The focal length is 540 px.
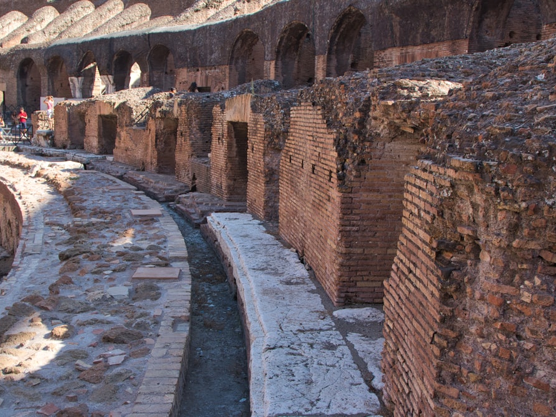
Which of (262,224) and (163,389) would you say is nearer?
(163,389)

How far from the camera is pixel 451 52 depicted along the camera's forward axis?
11699 millimetres

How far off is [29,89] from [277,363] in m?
31.9

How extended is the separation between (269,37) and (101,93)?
13.6m

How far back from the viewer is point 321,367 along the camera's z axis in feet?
12.3

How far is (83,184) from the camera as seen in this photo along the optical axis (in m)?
12.1

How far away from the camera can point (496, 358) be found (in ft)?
7.69

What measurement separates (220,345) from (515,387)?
11.7ft

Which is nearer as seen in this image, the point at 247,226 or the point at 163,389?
the point at 163,389

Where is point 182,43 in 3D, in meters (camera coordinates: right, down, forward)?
(-4.04, -6.96, 22.86)

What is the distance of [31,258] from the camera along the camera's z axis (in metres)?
6.51

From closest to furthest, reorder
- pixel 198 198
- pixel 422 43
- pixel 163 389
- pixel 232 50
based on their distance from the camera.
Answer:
pixel 163 389, pixel 198 198, pixel 422 43, pixel 232 50

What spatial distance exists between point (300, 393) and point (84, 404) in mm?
1424

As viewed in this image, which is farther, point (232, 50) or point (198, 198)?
point (232, 50)

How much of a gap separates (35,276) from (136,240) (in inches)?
68.0

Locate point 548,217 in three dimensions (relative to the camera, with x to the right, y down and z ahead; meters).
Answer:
(1.06, 0.03, 2.16)

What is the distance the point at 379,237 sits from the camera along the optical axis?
4.89 meters

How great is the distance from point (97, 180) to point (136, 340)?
9.04m

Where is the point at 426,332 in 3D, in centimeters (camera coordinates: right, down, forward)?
(74, 62, 272)

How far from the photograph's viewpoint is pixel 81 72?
27.5 meters

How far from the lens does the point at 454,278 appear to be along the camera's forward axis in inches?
101

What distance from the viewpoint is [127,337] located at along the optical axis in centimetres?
445

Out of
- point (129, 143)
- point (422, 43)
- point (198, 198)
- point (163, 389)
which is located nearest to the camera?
point (163, 389)
